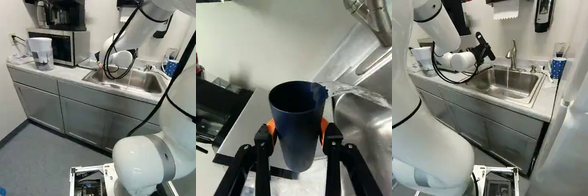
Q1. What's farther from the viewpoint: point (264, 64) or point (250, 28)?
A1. Point (264, 64).

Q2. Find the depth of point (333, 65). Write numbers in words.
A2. Forty-four centimetres.

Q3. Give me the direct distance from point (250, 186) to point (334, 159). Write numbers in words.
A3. Sixty-two centimetres.

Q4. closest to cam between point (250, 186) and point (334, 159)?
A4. Point (334, 159).

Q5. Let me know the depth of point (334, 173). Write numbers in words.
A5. Nine centimetres.

